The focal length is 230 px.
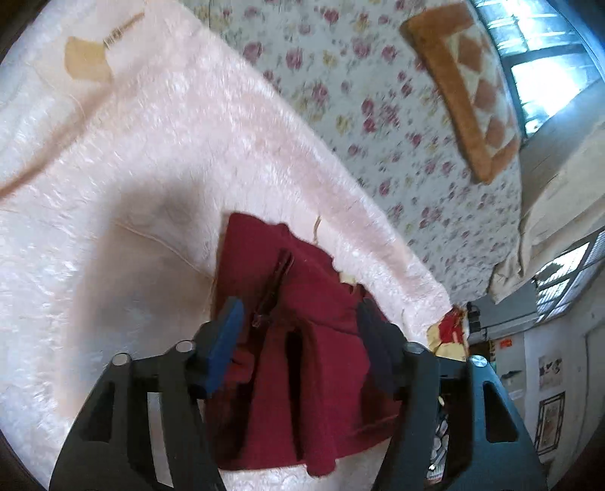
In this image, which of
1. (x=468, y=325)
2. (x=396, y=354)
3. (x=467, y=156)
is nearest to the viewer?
(x=396, y=354)

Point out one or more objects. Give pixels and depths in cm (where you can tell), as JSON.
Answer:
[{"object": "dark red garment", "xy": [303, 340]}, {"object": "pale pink fuzzy blanket", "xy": [151, 170], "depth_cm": 15.9}, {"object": "floral quilt", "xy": [378, 94], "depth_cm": 28.8}, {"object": "bright window", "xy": [548, 68]}]

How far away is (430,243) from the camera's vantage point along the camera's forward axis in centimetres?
50.2

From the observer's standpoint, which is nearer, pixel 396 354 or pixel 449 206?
pixel 396 354

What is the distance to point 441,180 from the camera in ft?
1.327

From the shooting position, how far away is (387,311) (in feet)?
1.464

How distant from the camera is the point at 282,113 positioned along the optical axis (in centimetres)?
24.6

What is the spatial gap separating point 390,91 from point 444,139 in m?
0.153

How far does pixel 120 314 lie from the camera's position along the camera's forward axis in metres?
0.104

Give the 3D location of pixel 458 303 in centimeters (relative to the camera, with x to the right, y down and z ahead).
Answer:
(66.5, 23.5, 79.5)

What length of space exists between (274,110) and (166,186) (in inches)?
6.20

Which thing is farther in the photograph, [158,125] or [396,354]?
[158,125]

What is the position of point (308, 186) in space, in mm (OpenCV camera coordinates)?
(12, -85, 314)

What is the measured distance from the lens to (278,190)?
29.6 cm

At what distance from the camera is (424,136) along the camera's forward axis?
0.340 metres

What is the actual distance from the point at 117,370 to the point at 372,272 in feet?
1.428

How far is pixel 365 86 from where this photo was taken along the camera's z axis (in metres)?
0.280

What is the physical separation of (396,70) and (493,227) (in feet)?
1.836
